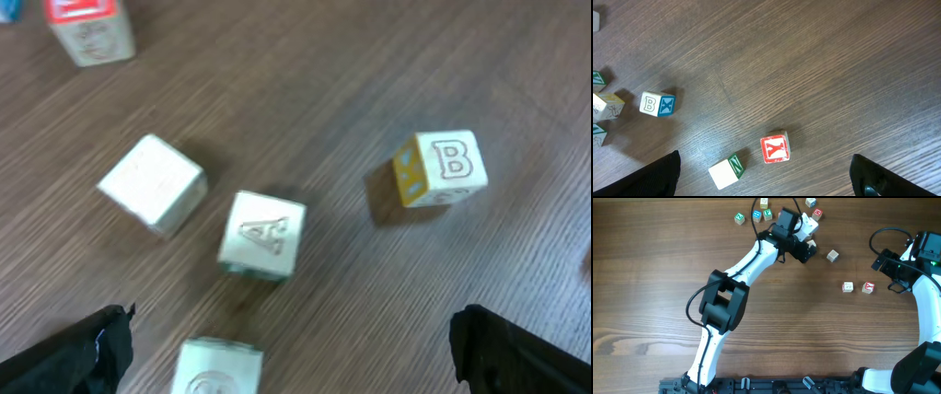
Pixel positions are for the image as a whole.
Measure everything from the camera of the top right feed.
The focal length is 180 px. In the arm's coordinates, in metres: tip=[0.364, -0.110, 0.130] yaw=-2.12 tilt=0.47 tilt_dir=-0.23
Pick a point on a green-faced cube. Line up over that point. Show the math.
Green-faced cube: pixel (726, 171)
Spot straight below the gripper: (782, 125)
Error right in the image: about -0.068 m
Error up in the image: about -0.054 m
Image right, in the arm's axes = (cos(yaw), sin(yaw)) = (cos(-2.12), sin(-2.12)) = (-0.522, -0.853)
Image up, in the arm's axes = (-sin(yaw), cos(yaw)) = (0.853, -0.522)
Move = error right * image right + error up * image up = -0.068 * (-0.522, -0.853) + (-0.054) * (0.853, -0.522) = (-0.011, 0.086) m
Goal = tip + move = (0.364, -0.110) + (-0.011, 0.086) = (0.353, -0.024) m
Length of the move = sqrt((-0.011)^2 + 0.086^2) = 0.087 m
Lined up to begin with (within 0.02 m)? 0.087 >= 0.02, so no
